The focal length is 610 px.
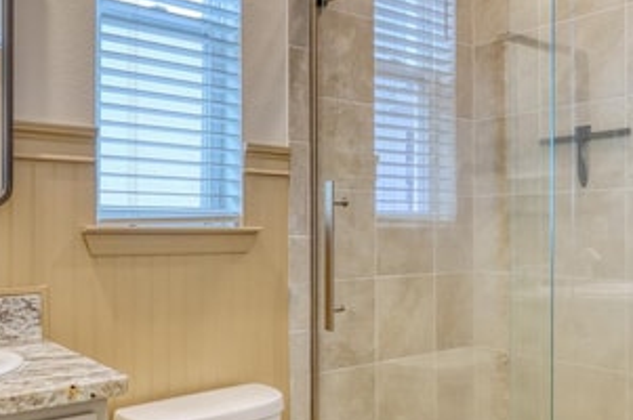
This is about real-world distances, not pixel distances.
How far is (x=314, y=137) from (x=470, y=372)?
2.97 feet

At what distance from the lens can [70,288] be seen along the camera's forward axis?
4.78 feet

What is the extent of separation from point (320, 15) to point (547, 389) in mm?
1270

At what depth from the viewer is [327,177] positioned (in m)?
1.94

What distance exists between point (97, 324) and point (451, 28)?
4.56 feet

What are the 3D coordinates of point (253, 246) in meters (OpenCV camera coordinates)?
(-0.19, 0.11, 1.79)

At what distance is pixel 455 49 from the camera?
2.00 meters

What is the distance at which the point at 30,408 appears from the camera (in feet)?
3.04

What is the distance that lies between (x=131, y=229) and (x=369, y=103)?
86 centimetres

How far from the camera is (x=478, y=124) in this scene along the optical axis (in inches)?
77.0

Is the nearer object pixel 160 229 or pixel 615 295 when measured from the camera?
pixel 160 229

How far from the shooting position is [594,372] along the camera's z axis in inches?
79.2

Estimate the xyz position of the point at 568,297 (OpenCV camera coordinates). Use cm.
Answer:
(80, 28, 199)

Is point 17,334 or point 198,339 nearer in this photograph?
point 17,334

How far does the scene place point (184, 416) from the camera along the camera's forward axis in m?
1.43

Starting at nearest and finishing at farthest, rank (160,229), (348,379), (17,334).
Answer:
(17,334)
(160,229)
(348,379)

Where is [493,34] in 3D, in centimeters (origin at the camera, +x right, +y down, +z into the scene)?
(53, -53, 191)

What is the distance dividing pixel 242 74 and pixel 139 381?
2.96 ft

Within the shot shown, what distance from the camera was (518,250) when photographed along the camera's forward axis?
1770 millimetres

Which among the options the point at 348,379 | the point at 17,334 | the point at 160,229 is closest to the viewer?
the point at 17,334

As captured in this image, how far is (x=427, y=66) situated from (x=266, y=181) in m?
0.66

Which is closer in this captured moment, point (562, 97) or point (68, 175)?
point (68, 175)

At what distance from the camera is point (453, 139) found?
6.51 ft
